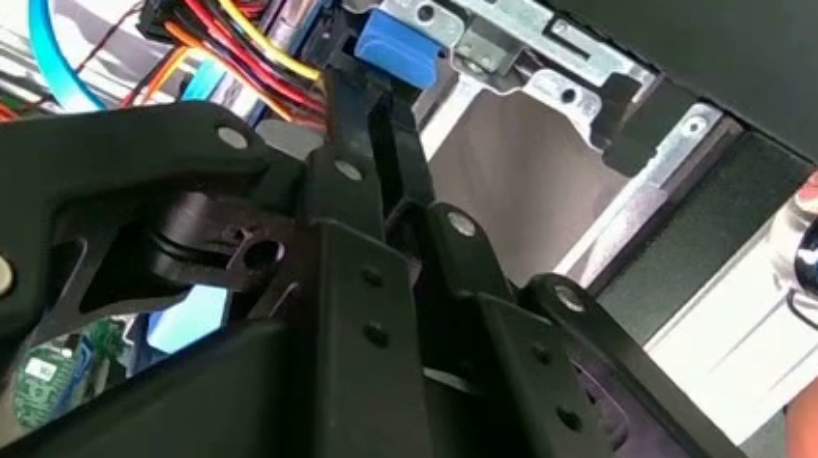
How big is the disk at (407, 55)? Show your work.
Actual size ~ 1.7 cm
Edge pixels: (359, 28), (435, 70)
Size in the image = sqrt((435 - 359)**2 + (70 - 28)**2) = 87 px
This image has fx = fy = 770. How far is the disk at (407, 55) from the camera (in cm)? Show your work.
Distance = focal length * actual size / size in the image = 770 * 1.7 / 87 = 15.0 cm
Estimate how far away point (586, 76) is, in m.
0.147
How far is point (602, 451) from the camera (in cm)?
8.2
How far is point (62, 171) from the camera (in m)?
0.089
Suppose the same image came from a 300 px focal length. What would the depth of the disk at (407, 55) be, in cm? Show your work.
Distance = focal length * actual size / size in the image = 300 * 1.7 / 87 = 5.9 cm
